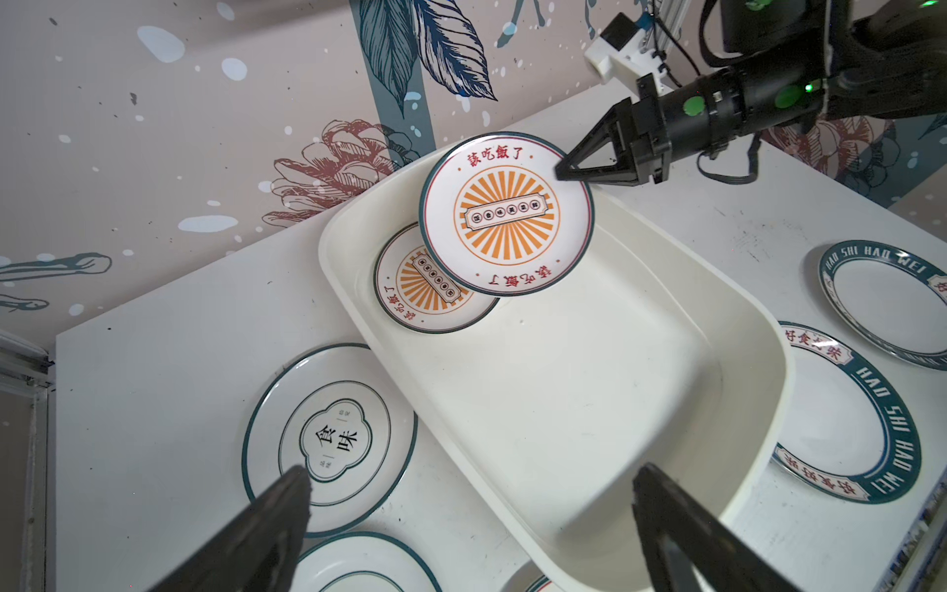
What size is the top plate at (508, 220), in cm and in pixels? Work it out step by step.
Actual span: about 17.3 cm
Edges: (455, 147), (554, 282)
Span in the image = sqrt((554 - 455)^2 + (282 - 147)^2) = 167 px
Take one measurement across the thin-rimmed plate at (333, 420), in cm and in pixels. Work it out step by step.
Actual span: about 18.3 cm
Edges: (264, 393), (397, 481)
Span in the image = sqrt((397 - 264)^2 + (481 - 393)^2) = 159 px
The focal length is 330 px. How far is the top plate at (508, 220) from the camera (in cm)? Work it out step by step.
Depth = focal length * actual span / span in the image = 330 * 17.3 / 167 = 34.2 cm
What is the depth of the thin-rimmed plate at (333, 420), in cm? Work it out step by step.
Depth = focal length * actual span / span in the image = 330 * 18.3 / 159 = 38.0 cm
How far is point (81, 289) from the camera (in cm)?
42.5
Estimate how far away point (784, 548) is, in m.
0.31
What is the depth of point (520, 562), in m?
0.30
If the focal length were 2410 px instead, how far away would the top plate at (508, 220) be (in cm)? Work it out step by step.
Depth = focal length * actual span / span in the image = 2410 * 17.3 / 167 = 249.7 cm
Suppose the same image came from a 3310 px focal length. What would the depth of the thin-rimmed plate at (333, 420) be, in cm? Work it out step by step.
Depth = focal length * actual span / span in the image = 3310 * 18.3 / 159 = 381.0 cm
